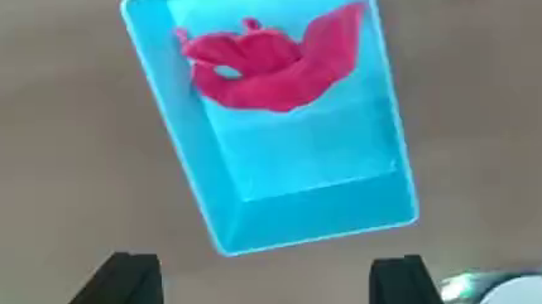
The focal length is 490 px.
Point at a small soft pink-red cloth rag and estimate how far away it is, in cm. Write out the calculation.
Location: (286, 75)
Edge pixels: (193, 76), (358, 51)
Size in the image = √((358 − 193)² + (76 − 51)²) = 167 px
Actual size ≈ 20.1 cm
Depth = focal length × actual size ÷ size in the image = 490 × 20.1 ÷ 167 = 59.0 cm
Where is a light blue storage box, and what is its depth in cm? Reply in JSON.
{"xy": [316, 172], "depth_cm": 65.1}
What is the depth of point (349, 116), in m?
0.617
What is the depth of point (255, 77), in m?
0.567
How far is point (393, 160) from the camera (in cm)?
63.7
